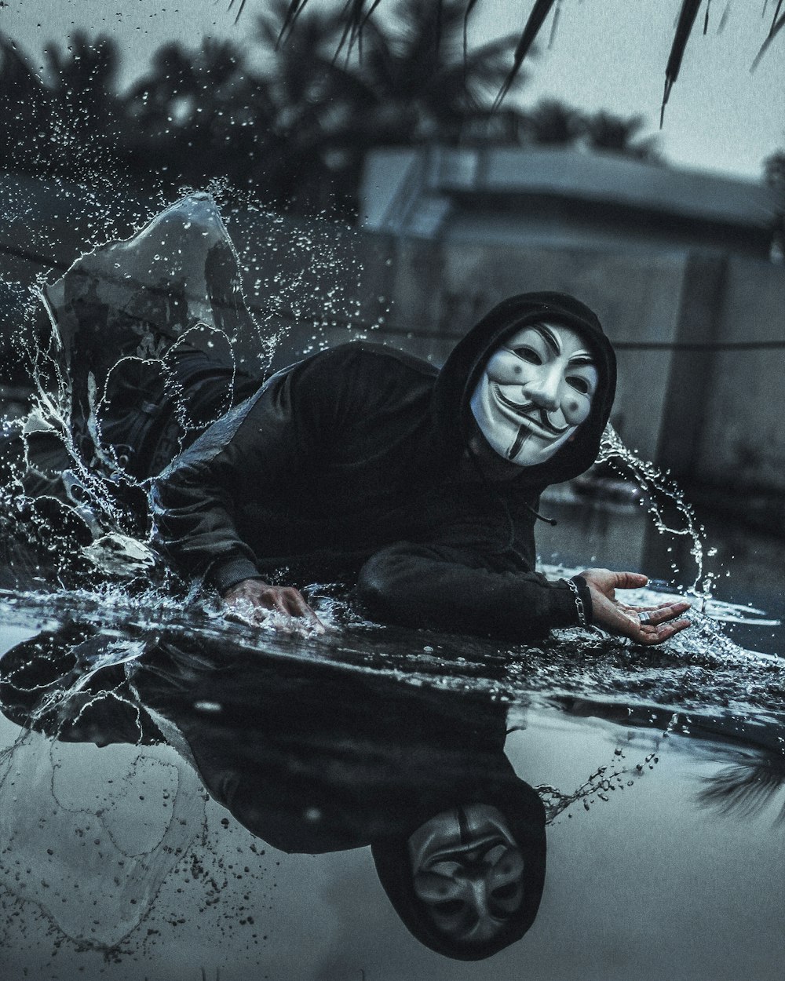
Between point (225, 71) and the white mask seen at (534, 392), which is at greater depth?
point (225, 71)
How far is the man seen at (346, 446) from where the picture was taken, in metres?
2.208 metres
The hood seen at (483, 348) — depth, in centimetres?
215.6 centimetres
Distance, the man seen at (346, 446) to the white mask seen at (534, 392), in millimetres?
272 millimetres
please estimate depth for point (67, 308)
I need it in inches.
102.4 inches
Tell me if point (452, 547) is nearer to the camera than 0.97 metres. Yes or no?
no
